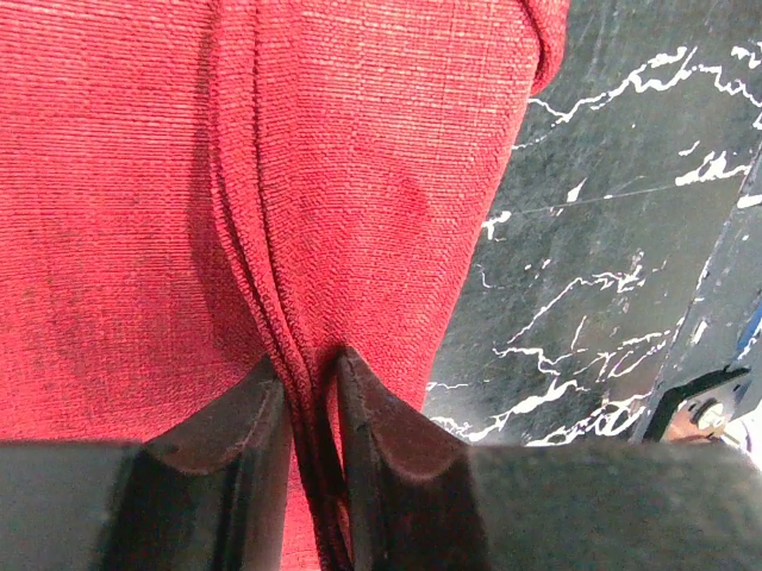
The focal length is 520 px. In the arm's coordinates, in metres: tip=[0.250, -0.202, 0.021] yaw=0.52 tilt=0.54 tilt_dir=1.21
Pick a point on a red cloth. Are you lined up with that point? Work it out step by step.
Red cloth: pixel (161, 189)
Where the gripper would land: (313, 351)
Offset right in the picture ≈ -0.035 m
Offset up in the picture ≈ 0.053 m
Picture right, in the arm's axes = (cos(yaw), sin(yaw)) = (cos(0.52), sin(0.52)) = (0.868, 0.497)
Picture up, in the arm's axes = (-sin(yaw), cos(yaw)) = (-0.497, 0.868)
Move = offset right × picture right + offset up × picture up = -0.035 × (0.868, 0.497) + 0.053 × (-0.497, 0.868) = (-0.057, 0.029) m
Target = tip + move = (0.250, -0.202) + (-0.057, 0.029) = (0.193, -0.173) m
Distance to move = √((-0.057)² + 0.029²) = 0.064 m
Lined up (within 0.02 m)? 0.064 ≥ 0.02, so no
